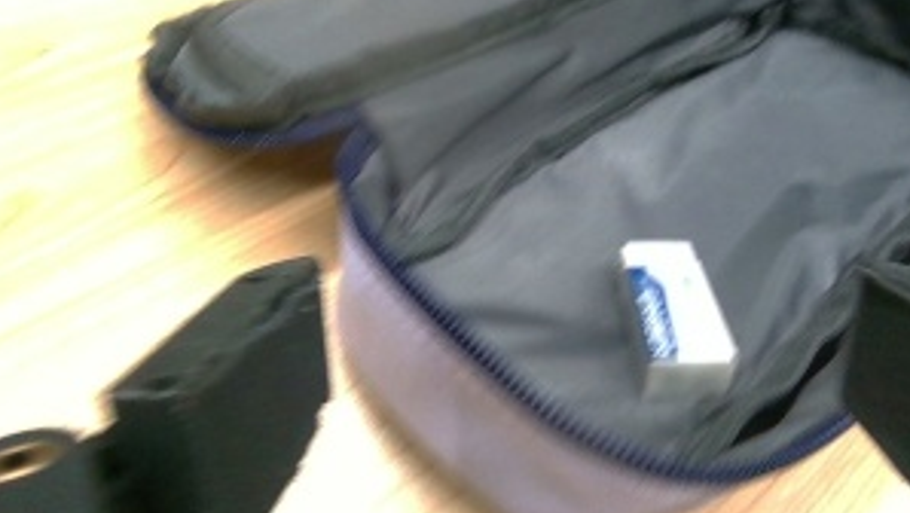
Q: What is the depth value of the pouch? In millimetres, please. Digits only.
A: 214
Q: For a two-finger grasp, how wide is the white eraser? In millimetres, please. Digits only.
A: 19
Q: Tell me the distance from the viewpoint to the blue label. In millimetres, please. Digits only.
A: 155
